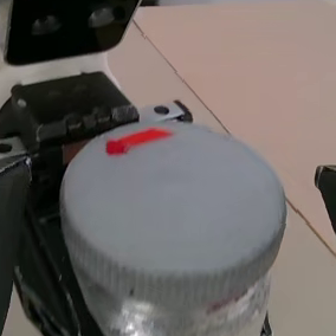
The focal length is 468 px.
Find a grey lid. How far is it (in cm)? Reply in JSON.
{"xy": [170, 199], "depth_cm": 9.7}
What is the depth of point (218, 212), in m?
0.09
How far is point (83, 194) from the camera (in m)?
0.10
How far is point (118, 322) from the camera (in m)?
0.09
